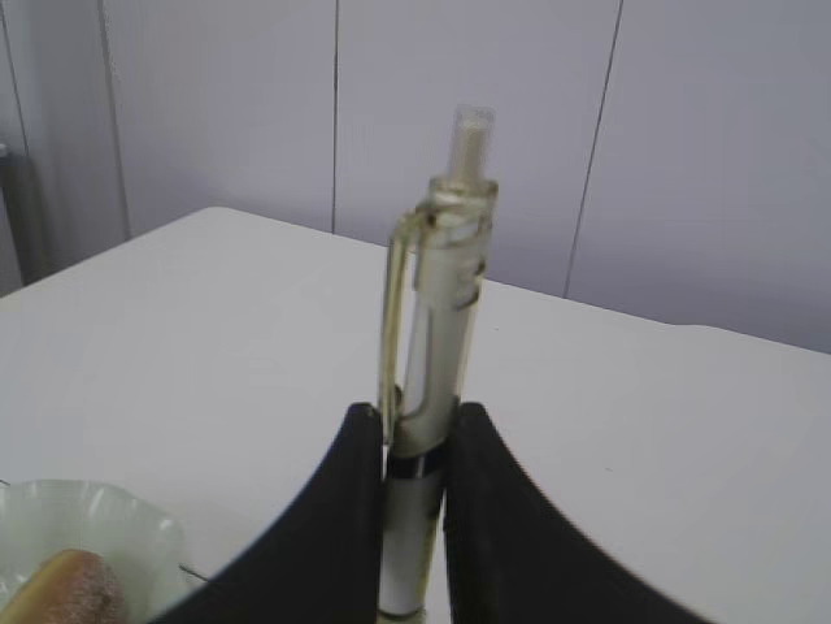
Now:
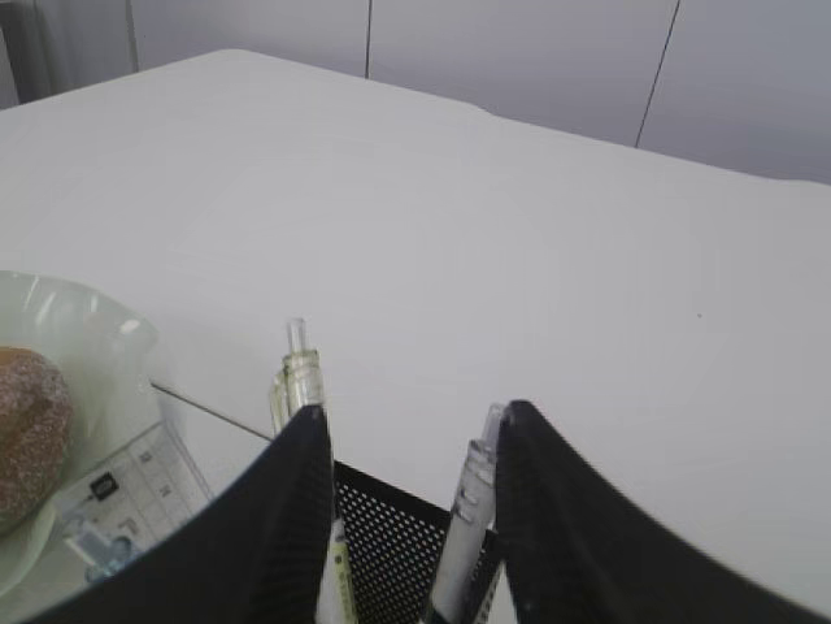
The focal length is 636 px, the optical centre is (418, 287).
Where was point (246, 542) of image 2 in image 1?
on the gripper
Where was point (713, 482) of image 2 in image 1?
out of view
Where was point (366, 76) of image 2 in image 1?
[334, 230]
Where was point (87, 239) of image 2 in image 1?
[110, 427]
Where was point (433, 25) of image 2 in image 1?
[390, 190]
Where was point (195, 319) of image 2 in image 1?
[205, 499]
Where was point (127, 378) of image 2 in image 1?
[166, 571]
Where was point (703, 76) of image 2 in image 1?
[615, 231]
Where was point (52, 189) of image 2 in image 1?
[75, 377]
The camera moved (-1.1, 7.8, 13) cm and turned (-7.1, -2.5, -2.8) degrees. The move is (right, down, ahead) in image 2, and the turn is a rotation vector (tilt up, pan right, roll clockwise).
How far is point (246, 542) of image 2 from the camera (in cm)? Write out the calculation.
Match in image 1: it moves with the camera, so can't triangulate
Depth by eye ≈ 7.5 cm
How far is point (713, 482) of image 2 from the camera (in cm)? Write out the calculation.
Match in image 1: out of view, so can't triangulate
Depth by eye ≈ 33.7 cm
